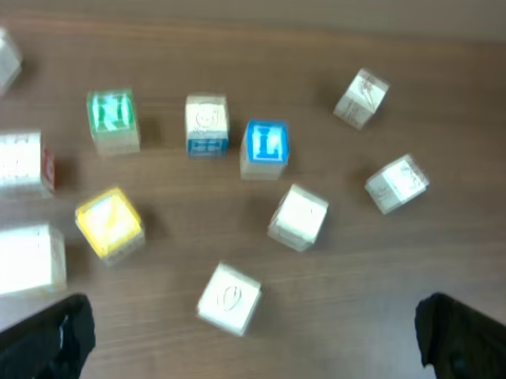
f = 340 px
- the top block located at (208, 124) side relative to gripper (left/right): left
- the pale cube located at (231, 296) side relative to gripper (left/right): left
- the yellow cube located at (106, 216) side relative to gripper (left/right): left
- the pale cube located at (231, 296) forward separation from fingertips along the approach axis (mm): 89
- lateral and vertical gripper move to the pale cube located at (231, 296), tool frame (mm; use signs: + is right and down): -17, 79
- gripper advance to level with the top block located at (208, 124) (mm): 177
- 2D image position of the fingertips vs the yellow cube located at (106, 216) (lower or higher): lower
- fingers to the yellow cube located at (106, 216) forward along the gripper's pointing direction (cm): 11.1
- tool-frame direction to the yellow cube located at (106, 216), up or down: down
